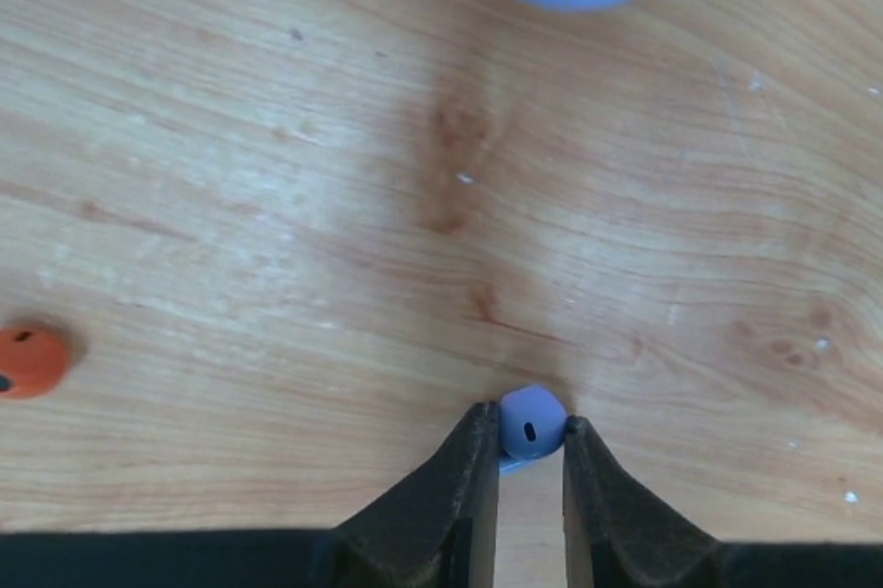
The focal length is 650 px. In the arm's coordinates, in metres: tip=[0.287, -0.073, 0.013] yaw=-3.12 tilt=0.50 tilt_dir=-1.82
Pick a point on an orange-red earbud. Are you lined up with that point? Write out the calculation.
Orange-red earbud: pixel (27, 354)
Going straight down, the gripper lands at: (529, 424)
Gap right in the image ≈ -0.097 m
Gap up in the image ≈ 0.024 m
Image right, in the arm's axes = (cos(yaw), sin(yaw)) = (cos(-3.12), sin(-3.12)) = (-1.000, -0.022)
Image up, in the arm's axes = (-sin(yaw), cos(yaw)) = (0.022, -1.000)
Move = gap right × image right + gap up × image up = -0.097 × (-1.000, -0.022) + 0.024 × (0.022, -1.000) = (0.098, -0.022) m
Target = tip + move = (0.287, -0.073) + (0.098, -0.022) = (0.385, -0.095) m
Distance to move = √(0.098² + (-0.022)²) = 0.100 m
Lined up (within 0.02 m)? 0.100 ≥ 0.02, so no
